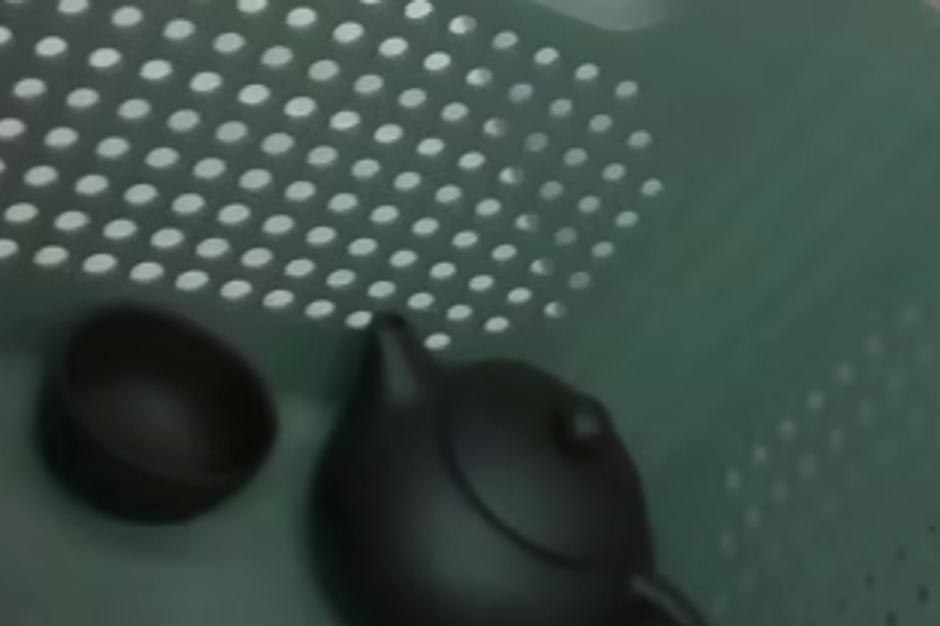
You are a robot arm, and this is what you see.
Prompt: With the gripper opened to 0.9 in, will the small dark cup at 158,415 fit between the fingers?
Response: nope

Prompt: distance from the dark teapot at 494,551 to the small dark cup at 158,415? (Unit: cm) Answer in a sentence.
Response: In the real scene, the dark teapot at 494,551 and the small dark cup at 158,415 are separated by 7.2 cm, point to point.

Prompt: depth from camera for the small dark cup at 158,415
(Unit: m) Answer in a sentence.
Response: The camera sees the small dark cup at 158,415 at a depth of 0.365 m.

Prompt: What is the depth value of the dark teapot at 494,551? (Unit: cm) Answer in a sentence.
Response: The dark teapot at 494,551 appears at a camera distance of 36.3 cm.

